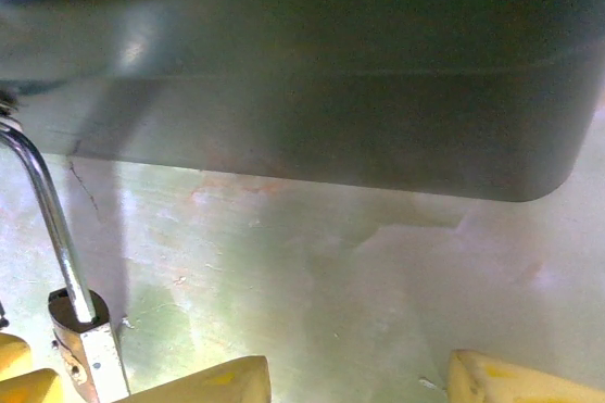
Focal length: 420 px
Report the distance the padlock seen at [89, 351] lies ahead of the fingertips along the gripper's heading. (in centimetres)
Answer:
1.5 centimeters.
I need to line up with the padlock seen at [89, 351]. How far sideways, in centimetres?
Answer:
Left 7.1 centimeters.
